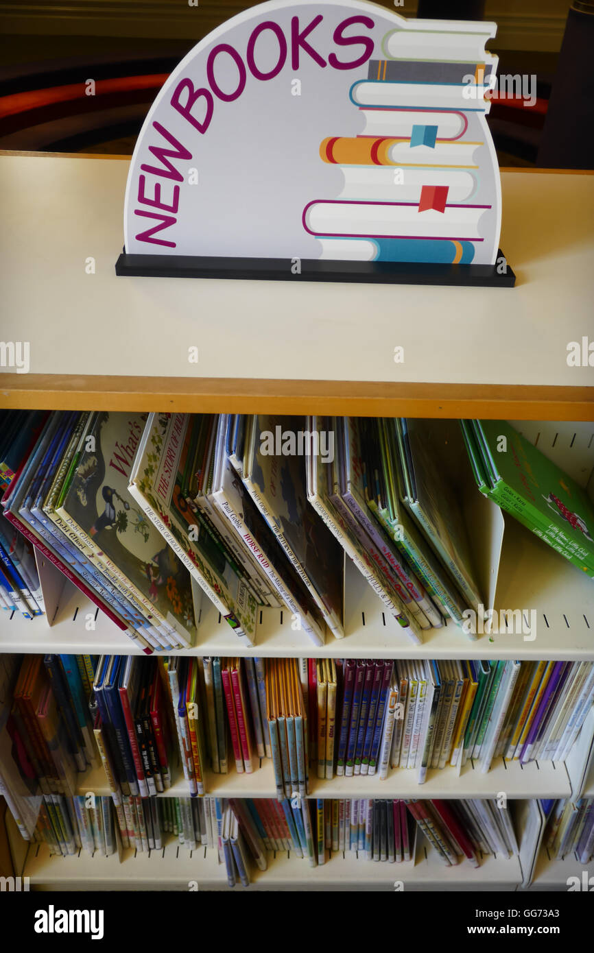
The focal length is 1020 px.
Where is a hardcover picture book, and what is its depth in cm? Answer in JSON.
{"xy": [126, 523], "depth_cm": 125.4}
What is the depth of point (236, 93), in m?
1.13
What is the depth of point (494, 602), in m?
1.37
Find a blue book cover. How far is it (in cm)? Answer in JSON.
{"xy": [119, 721], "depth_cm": 142.0}
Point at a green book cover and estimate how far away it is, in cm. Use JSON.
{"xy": [437, 496], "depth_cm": 136.3}
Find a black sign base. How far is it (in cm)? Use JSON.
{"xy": [313, 271], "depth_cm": 119.5}
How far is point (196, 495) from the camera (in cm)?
122.4
